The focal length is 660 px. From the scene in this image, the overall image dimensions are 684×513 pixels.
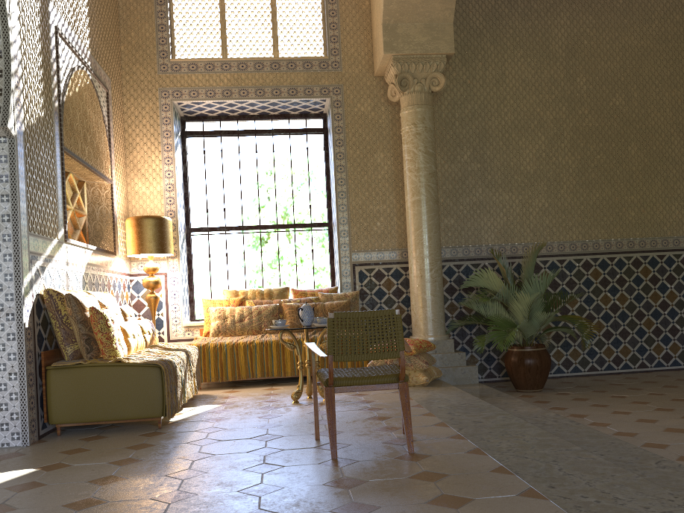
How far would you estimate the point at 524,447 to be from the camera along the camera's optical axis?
5430mm

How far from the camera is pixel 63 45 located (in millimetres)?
8625

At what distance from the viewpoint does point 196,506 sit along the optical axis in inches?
167

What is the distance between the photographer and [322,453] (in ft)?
18.2

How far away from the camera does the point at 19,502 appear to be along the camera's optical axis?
455 cm

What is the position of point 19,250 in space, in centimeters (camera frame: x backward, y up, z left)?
(-663, 6, 322)

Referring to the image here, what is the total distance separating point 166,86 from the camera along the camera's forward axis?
39.0 ft

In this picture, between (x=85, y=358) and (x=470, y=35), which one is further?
(x=470, y=35)

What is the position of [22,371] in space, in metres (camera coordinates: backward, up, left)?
(-6.55, -1.15, 3.18)

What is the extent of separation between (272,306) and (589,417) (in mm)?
5295

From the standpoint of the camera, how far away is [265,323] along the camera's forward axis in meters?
11.0

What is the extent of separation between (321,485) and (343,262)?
24.7 ft

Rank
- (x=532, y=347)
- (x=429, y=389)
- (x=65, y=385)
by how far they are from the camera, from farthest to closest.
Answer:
1. (x=532, y=347)
2. (x=429, y=389)
3. (x=65, y=385)

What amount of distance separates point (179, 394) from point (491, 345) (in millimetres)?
6408

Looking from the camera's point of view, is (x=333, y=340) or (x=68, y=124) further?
(x=68, y=124)

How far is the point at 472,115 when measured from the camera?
1238 cm

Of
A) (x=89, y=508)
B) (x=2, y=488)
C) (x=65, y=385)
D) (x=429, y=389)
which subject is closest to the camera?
(x=89, y=508)

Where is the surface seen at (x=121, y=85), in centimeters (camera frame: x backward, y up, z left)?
(-1182, 300, 387)

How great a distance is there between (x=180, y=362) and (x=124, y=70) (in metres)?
6.28

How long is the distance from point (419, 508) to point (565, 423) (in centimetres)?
377

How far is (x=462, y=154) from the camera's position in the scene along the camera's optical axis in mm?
12317

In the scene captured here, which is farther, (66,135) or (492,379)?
(492,379)

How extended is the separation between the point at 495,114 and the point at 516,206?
1752 millimetres
